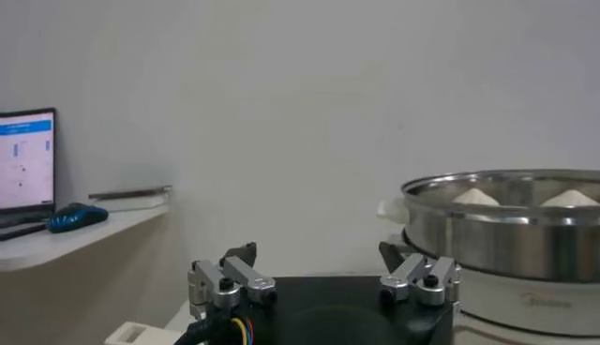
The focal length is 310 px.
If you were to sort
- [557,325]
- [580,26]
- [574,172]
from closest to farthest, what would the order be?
[557,325]
[574,172]
[580,26]

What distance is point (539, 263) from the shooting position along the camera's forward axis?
0.29 meters

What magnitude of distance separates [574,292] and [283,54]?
0.63m

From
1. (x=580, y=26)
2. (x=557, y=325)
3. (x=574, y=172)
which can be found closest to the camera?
(x=557, y=325)

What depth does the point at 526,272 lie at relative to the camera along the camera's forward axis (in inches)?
11.83

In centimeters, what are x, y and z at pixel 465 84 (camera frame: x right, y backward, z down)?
(36.2, -67.2, -20.2)

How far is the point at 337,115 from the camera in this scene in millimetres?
696

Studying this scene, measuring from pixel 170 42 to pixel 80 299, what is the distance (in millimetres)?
681

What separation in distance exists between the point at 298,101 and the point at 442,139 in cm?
33.1

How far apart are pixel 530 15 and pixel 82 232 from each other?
94.7 centimetres

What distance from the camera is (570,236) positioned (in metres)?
0.28

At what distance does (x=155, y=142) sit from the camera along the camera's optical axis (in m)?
0.73

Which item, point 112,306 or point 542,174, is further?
point 112,306

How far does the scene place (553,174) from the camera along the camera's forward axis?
1.628ft

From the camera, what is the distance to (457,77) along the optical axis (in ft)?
2.20

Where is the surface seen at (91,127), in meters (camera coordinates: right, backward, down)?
(-0.501, -0.736, -0.121)

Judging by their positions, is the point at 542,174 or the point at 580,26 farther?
the point at 580,26

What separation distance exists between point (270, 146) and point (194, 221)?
10.20 inches

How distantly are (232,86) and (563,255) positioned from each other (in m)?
0.64

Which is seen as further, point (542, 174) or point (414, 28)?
point (414, 28)

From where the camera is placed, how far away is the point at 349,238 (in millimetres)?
724

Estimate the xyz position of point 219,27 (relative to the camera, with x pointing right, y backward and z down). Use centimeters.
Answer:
(-18.1, -69.2, -33.7)

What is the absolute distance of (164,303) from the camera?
2.542 ft
